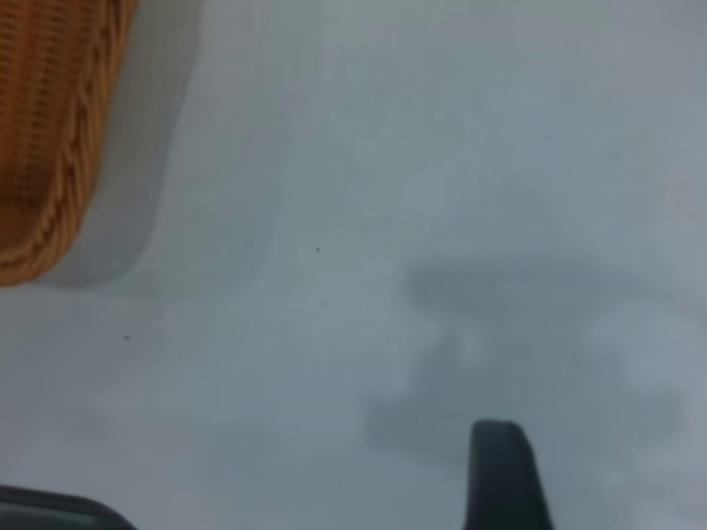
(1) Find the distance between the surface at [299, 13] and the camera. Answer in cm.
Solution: 42.7
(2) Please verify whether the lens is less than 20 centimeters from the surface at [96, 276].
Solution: no
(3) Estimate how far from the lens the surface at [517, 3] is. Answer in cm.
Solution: 42.4
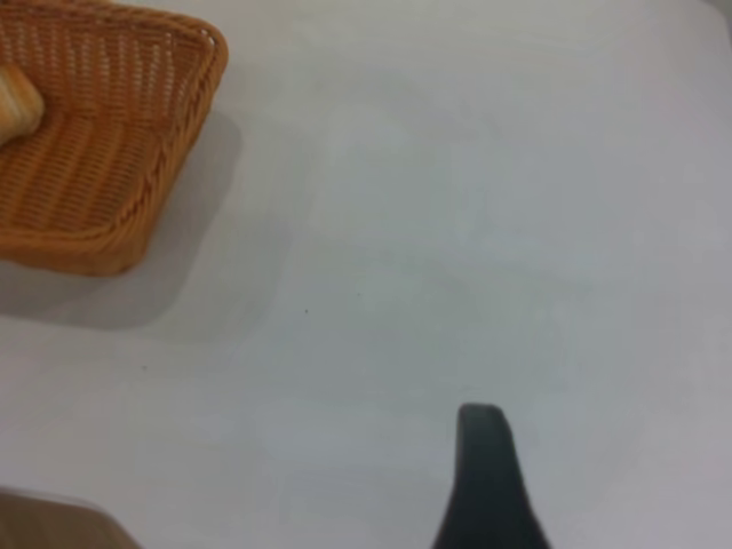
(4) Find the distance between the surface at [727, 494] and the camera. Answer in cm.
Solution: 43.9
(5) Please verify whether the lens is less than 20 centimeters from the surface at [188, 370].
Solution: no
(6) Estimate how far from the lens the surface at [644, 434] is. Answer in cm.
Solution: 45.5
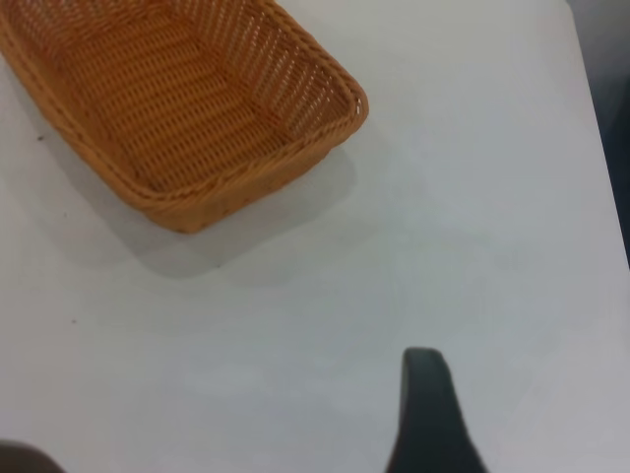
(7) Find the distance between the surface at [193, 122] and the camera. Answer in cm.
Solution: 53.1
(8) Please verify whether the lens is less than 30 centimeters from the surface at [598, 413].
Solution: no
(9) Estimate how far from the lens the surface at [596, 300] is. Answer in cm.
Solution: 50.0
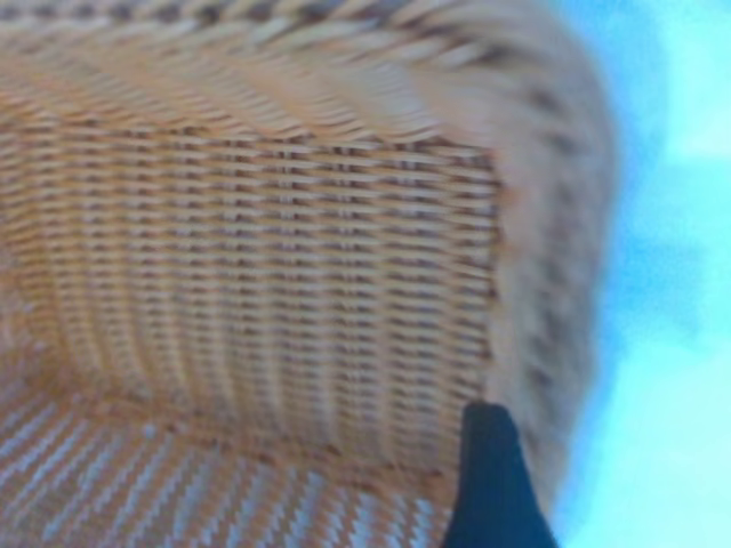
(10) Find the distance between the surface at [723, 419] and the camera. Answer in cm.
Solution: 22.5
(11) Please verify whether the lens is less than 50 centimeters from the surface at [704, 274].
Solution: yes
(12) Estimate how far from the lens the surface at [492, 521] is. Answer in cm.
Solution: 8.9
